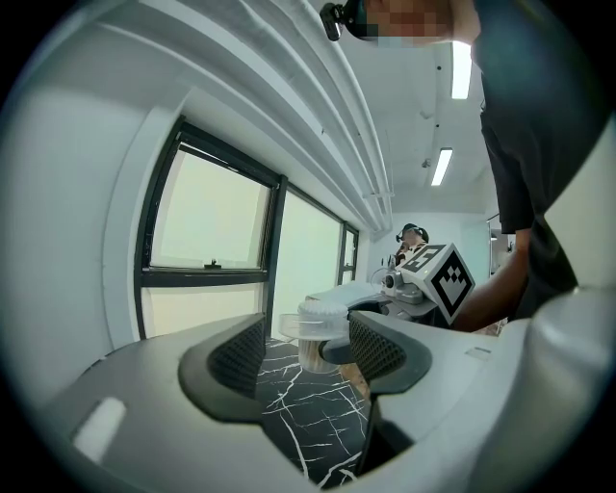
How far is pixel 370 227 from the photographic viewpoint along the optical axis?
11.401ft

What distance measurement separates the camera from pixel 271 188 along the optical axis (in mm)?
1219

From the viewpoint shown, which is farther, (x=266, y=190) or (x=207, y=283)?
(x=266, y=190)

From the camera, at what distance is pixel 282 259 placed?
143.6 cm

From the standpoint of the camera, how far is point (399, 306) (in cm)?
14.1

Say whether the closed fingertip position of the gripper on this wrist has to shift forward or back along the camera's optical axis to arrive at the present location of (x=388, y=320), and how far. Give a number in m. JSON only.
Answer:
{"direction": "back", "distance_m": 0.026}

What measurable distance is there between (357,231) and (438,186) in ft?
10.342

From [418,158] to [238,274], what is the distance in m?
3.978

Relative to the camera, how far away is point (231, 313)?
0.978m

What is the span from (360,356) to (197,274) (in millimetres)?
964

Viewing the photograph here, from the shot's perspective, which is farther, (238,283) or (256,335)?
(238,283)

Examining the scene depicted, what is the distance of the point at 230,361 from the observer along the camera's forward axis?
2.53 inches

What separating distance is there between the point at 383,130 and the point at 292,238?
8.417 feet

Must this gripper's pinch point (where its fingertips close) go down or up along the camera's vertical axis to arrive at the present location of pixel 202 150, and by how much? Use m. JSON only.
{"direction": "up", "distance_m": 0.624}

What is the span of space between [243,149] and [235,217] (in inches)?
20.00

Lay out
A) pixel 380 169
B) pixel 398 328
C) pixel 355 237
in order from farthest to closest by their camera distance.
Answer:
pixel 355 237
pixel 380 169
pixel 398 328

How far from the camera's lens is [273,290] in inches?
47.60

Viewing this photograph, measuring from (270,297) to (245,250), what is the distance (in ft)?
1.468

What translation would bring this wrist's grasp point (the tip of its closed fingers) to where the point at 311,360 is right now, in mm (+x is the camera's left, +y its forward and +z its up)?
(5, 18, -69)

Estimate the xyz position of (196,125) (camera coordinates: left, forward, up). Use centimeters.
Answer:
(68.8, 61.4, 72.9)

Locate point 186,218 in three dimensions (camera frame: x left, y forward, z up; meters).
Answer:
(0.741, 0.725, 0.154)

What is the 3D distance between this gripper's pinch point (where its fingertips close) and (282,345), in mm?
581

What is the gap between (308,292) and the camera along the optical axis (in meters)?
1.875

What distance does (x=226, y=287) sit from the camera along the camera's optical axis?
3.108 ft

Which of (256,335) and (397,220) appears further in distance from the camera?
(397,220)

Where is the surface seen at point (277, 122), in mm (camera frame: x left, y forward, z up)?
(211, 823, 834)

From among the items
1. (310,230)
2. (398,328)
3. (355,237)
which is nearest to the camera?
(398,328)
